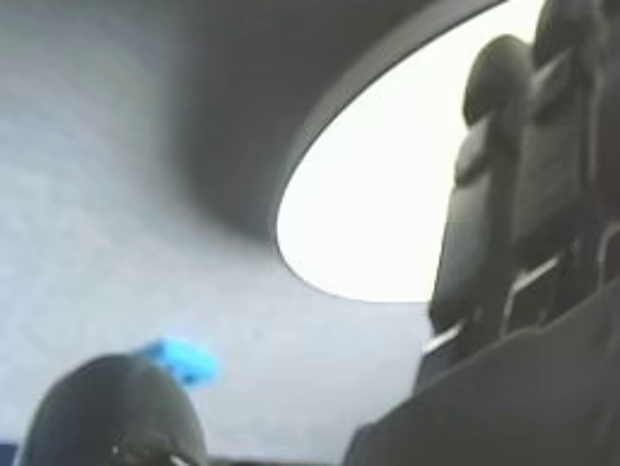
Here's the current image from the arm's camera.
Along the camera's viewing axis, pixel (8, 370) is 13.6 in out.
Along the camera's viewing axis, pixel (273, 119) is 9.8 in out.
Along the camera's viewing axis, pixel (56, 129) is 8.9 in out.
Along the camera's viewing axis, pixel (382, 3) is 8.4 in out.
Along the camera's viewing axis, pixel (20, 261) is 11.0 in out.
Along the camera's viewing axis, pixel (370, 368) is 19.0 in out.
